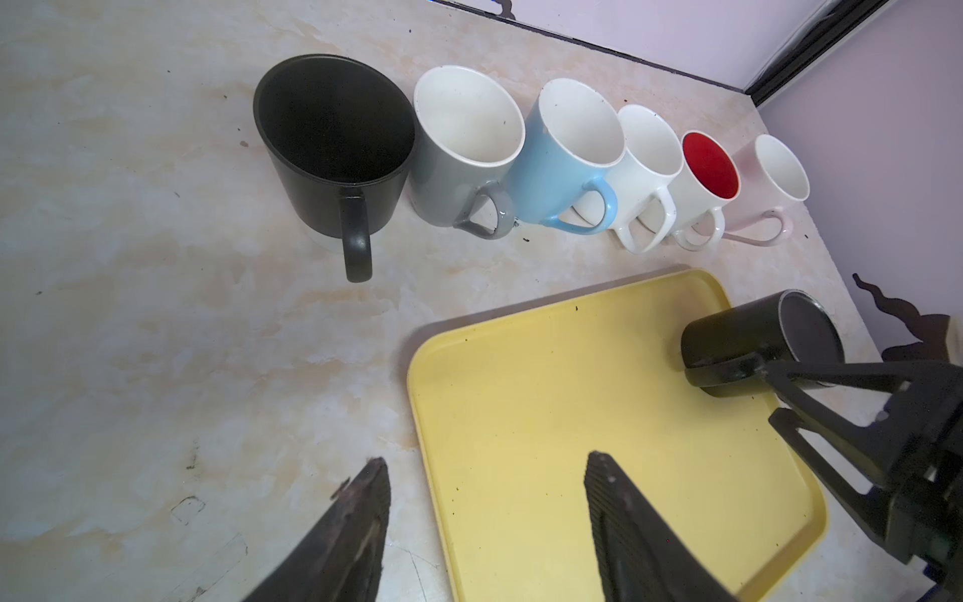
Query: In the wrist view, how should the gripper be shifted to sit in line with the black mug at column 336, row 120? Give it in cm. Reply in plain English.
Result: 10 cm to the left and 8 cm up, then it's aligned.
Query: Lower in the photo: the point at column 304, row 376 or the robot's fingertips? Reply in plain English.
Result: The robot's fingertips are lower in the photo.
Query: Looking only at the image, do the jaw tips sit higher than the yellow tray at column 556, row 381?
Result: No.
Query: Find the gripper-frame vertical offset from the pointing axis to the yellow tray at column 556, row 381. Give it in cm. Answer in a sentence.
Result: For the arm to point straight at the yellow tray at column 556, row 381, its up/down shift in the gripper's frame is 11 cm down.
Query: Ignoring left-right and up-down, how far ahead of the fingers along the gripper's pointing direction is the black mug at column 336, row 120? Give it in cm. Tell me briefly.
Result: Around 20 cm to go.
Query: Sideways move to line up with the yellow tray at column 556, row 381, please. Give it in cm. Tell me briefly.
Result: Roughly 6 cm to the right.
